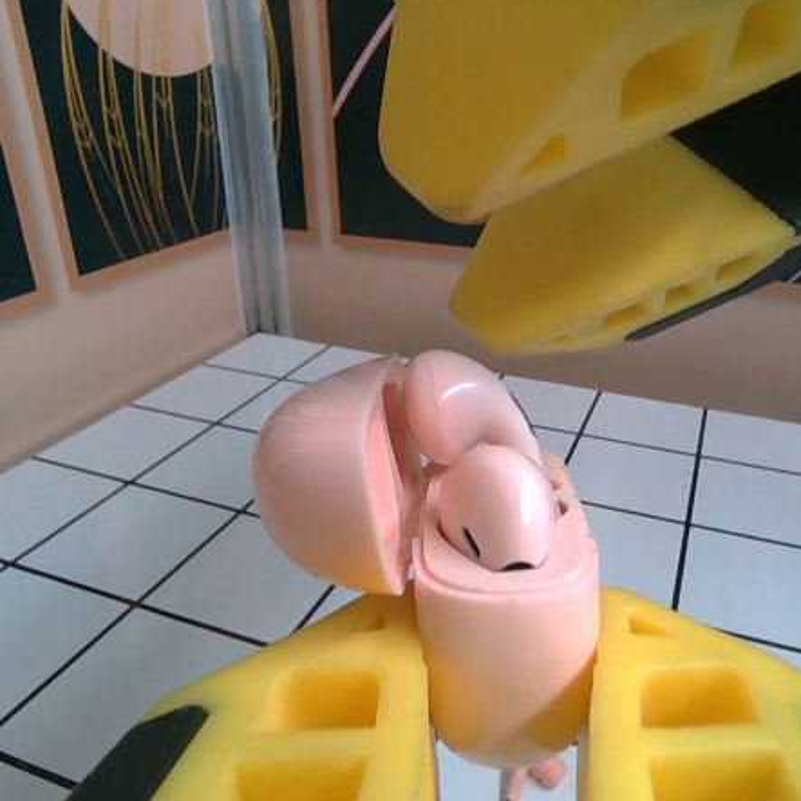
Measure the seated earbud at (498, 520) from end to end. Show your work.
True size ≈ 1.3 cm
Opposite edges: (498, 447), (498, 570)
Size in pixels = 570 - 447 = 123 px
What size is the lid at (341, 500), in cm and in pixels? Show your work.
True size ≈ 2.3 cm
Opposite edges: (321, 380), (356, 587)
Size in pixels = √((356 - 321)² + (587 - 380)²) = 210 px
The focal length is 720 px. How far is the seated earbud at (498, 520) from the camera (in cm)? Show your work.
Distance = focal length × true size / size in pixels = 720 × 1.3 / 123 = 7.6 cm
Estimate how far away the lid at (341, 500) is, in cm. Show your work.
Distance = focal length × true size / size in pixels = 720 × 2.3 / 210 = 7.9 cm
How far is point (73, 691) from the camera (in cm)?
36.1
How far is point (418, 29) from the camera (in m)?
0.076
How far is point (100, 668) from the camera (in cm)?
37.6
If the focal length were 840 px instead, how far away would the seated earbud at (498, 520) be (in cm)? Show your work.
Distance = focal length × true size / size in pixels = 840 × 1.3 / 123 = 8.9 cm
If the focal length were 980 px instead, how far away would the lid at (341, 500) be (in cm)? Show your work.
Distance = focal length × true size / size in pixels = 980 × 2.3 / 210 = 10.7 cm
